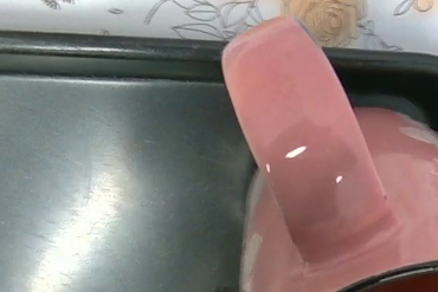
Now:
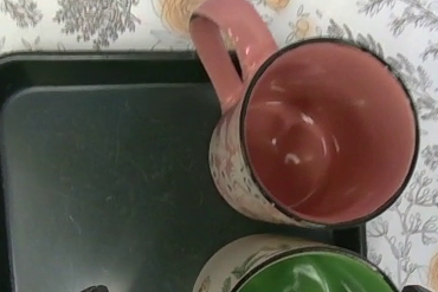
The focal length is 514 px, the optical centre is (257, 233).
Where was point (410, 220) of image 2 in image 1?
out of view
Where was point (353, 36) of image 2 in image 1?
out of view
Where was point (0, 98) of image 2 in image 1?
out of view
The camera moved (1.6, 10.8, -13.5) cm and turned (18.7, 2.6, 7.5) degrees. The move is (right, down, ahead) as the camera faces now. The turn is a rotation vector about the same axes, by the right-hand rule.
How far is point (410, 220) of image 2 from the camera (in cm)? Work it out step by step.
Match in image 1: out of view, so can't triangulate
Depth by eye ≈ 37.2 cm
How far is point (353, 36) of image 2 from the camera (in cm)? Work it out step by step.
Match in image 1: out of view, so can't triangulate
Depth by eye ≈ 35.5 cm
